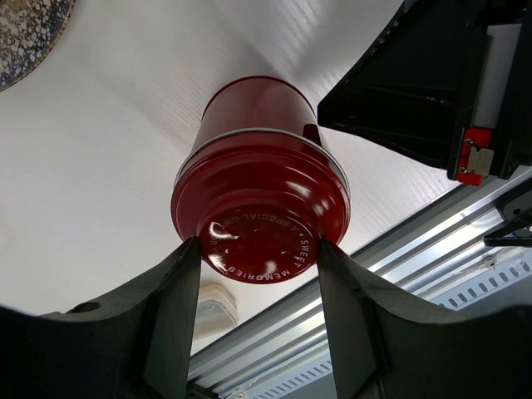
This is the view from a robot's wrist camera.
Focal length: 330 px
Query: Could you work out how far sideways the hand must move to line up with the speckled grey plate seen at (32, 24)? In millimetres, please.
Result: left: 134
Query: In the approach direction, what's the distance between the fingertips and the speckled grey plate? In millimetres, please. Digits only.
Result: 115
